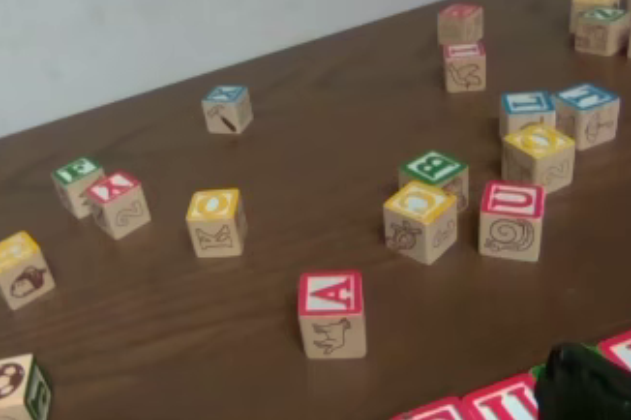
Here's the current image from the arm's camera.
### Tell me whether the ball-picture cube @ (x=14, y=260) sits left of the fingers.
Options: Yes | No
Yes

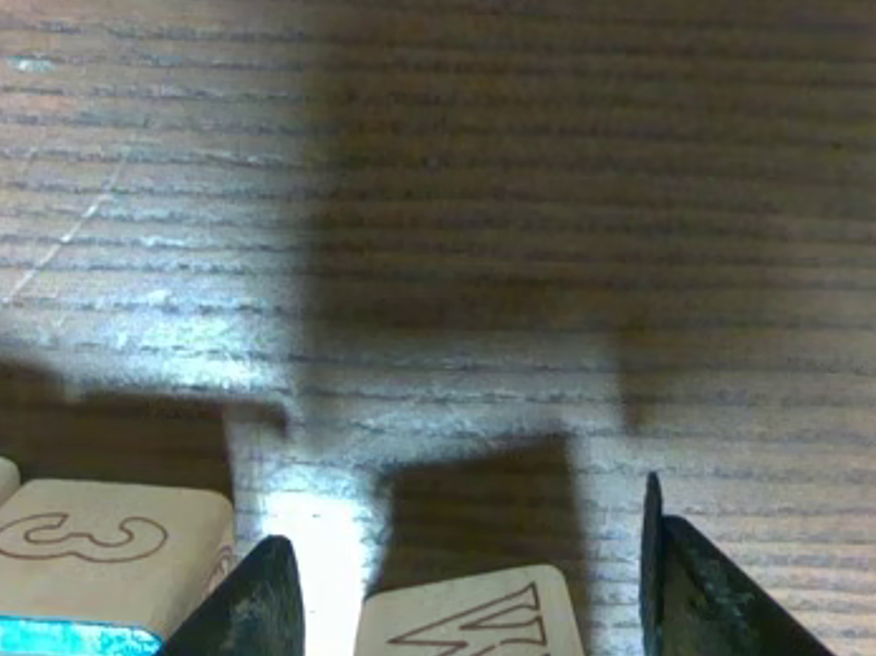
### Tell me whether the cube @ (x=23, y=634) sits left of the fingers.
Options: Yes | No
Yes

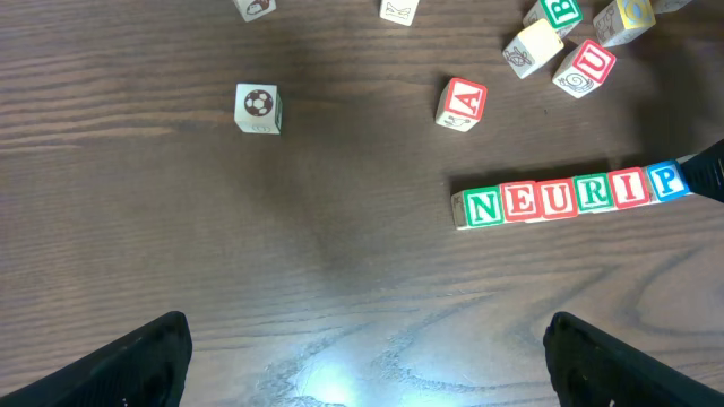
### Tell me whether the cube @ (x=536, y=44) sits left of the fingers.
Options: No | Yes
No

